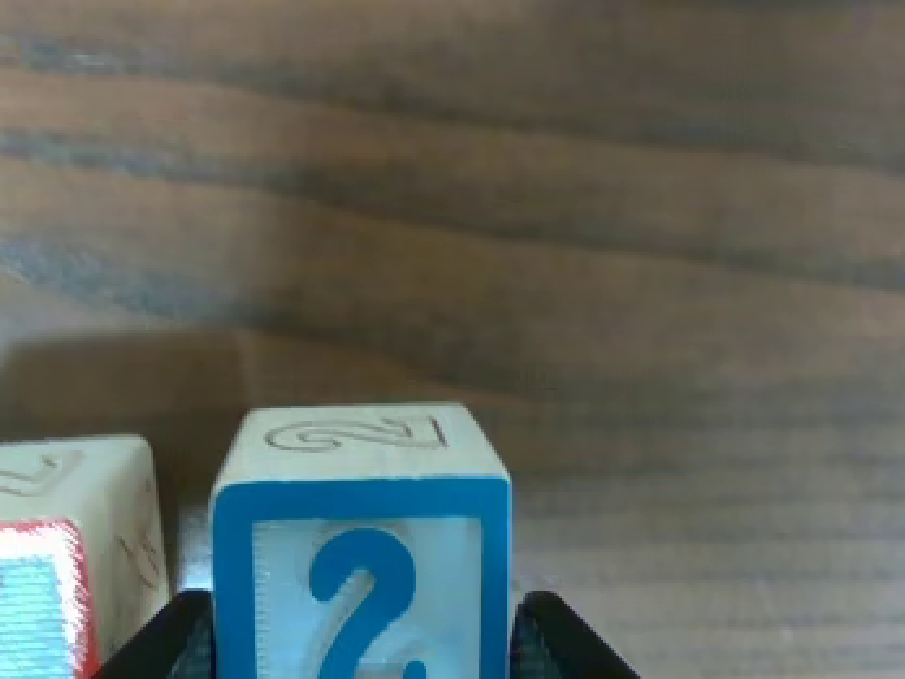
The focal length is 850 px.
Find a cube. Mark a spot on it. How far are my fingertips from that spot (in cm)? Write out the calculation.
Where the fingertips would meet: at (351, 635), depth ≈ 9.5 cm
Cube: at (362, 490), depth ≈ 8.4 cm
Ahead = object depth - fingertip depth = 8.4 - 9.5 = -1.1 cm
Right of the fingertips ≈ 0.1 cm
Down from the fingertips ≈ -1.8 cm
Distance = √(ahead² + right² + down²) = √((-1.1)² + 0.1² + (-1.8)²) = 2.1 cm
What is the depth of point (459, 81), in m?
0.107
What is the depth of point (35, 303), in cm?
11.0
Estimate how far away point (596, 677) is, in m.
0.072
